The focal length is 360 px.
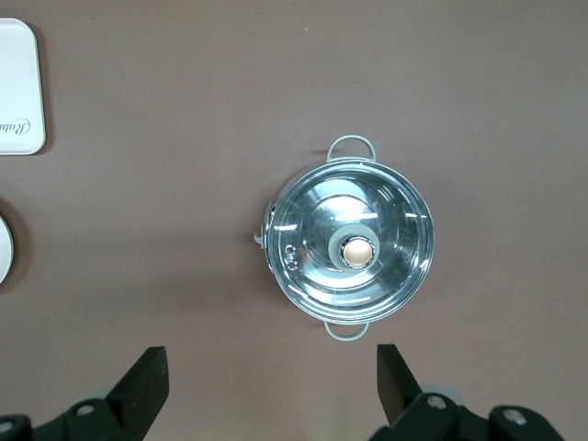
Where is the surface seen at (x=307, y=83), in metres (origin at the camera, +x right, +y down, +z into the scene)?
(0.019, -0.237, 0.605)

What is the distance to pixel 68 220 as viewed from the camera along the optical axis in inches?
24.78

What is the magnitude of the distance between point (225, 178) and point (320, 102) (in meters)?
0.21

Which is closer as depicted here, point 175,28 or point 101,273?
point 175,28

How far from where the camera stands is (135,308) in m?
0.65

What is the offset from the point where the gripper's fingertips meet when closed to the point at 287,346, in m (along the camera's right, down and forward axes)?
(-0.006, 0.173, 0.498)

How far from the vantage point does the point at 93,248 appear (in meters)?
0.64

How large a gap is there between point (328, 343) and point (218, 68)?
0.53 m

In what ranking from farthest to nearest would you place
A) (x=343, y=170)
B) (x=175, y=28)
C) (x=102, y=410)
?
(x=175, y=28)
(x=343, y=170)
(x=102, y=410)

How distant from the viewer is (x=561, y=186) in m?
0.63

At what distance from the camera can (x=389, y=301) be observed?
20.96 inches

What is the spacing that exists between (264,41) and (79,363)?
0.67m

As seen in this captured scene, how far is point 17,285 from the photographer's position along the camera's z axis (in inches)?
25.31

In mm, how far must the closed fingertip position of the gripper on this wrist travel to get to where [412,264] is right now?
418

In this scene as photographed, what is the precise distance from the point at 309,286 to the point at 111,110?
449 mm

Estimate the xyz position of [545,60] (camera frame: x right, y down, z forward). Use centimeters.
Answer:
(42.8, -27.8, 60.5)

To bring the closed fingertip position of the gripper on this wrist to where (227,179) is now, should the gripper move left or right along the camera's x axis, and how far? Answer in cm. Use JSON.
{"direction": "left", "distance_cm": 11.0}

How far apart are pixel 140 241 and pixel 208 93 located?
0.942 feet

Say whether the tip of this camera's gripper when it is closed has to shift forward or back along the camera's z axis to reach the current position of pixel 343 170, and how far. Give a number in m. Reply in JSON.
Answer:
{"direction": "forward", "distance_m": 0.352}

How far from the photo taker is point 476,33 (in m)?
0.60

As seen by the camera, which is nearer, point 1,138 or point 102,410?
point 102,410

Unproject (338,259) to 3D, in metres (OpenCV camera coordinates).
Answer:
(0.056, 0.050, 0.472)

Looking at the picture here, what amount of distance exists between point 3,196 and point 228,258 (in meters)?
0.41

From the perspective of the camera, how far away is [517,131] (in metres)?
0.62

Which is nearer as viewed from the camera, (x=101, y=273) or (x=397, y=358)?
(x=397, y=358)

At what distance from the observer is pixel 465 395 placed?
678 millimetres

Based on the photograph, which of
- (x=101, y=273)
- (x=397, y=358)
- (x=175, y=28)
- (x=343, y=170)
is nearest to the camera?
(x=397, y=358)
